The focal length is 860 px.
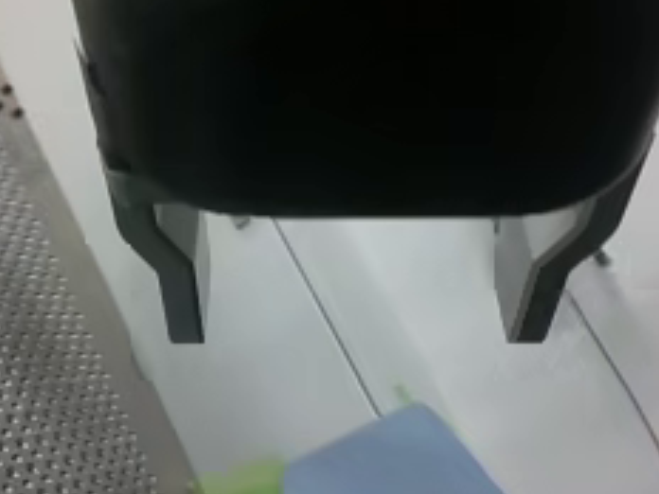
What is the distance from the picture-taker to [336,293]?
49.72 inches

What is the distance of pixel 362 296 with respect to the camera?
4.314 ft

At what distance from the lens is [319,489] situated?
3.341ft

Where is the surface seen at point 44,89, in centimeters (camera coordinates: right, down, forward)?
(-47.8, -26.4, 144.4)

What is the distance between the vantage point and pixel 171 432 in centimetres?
79.0

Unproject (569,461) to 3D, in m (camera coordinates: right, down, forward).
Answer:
(0.349, 0.313, 1.261)

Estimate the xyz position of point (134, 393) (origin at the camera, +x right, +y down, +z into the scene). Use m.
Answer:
(-0.177, 0.133, 0.772)

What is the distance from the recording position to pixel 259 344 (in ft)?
4.081

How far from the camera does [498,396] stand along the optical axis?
1.311m

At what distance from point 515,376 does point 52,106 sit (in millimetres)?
860

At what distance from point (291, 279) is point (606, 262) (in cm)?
45.6

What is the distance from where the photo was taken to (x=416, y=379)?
131.9 centimetres

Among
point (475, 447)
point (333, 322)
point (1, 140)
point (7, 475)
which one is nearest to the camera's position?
point (7, 475)

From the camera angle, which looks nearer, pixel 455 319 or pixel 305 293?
pixel 305 293

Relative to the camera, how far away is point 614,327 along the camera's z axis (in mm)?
1259

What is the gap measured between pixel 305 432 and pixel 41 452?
61.1 cm

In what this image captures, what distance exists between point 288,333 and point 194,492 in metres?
0.479

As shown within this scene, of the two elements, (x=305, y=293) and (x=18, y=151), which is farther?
(x=305, y=293)

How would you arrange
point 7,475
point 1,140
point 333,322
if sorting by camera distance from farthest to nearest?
point 333,322 → point 1,140 → point 7,475

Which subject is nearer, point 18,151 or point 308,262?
point 18,151

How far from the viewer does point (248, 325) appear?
1255 mm

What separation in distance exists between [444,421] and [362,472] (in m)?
0.184

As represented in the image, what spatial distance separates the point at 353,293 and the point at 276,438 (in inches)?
9.73
